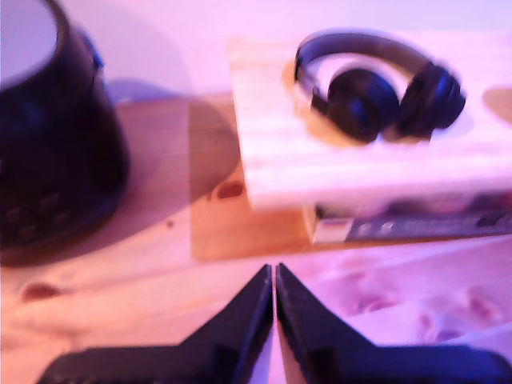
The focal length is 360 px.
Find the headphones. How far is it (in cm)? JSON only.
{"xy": [379, 89], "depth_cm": 33.1}
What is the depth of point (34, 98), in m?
0.291
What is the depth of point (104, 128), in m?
0.389
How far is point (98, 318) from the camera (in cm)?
38.3
